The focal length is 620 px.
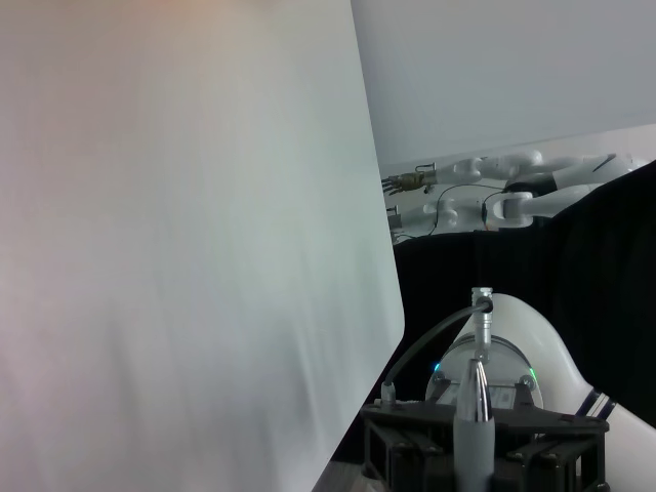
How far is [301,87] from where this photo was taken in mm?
554

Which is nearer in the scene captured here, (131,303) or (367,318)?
(131,303)

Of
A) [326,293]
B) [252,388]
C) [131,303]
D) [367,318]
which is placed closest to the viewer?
[131,303]

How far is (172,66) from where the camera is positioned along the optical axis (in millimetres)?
377

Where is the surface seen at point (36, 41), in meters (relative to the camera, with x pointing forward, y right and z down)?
(0.282, -0.127, -0.093)

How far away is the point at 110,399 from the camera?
0.995 feet

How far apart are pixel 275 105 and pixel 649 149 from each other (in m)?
1.965

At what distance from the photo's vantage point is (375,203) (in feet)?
2.365

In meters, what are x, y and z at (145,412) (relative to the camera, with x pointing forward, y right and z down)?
(0.325, -0.091, 0.085)

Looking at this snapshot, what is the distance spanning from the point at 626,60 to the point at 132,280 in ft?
1.927

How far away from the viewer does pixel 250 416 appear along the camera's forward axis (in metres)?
0.420

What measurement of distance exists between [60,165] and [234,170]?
6.12 inches

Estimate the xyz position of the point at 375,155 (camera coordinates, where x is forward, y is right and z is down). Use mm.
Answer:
(738, 65, -110)

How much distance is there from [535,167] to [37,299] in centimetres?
212.2

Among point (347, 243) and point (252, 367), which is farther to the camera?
point (347, 243)

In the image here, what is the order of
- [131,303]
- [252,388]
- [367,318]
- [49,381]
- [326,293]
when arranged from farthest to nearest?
1. [367,318]
2. [326,293]
3. [252,388]
4. [131,303]
5. [49,381]

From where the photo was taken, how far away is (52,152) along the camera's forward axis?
28.5 cm

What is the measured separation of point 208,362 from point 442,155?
0.484 m

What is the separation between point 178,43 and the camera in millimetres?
385

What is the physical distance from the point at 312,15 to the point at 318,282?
0.255m

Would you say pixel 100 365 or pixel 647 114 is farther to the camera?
pixel 647 114

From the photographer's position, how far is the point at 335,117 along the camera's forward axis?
627 mm

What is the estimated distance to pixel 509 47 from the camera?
2.318 feet
